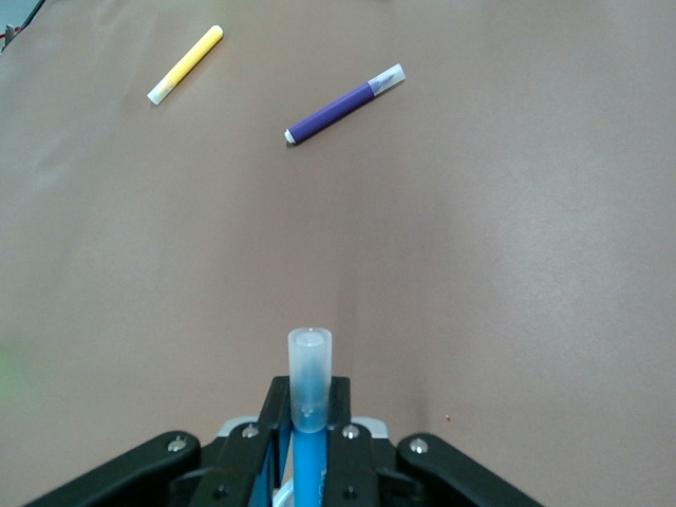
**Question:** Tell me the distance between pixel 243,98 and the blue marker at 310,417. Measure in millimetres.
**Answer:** 416

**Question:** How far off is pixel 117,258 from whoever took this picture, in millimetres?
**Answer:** 429

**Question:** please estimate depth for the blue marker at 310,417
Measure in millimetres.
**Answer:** 144

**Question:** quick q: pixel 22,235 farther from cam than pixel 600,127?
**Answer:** Yes.

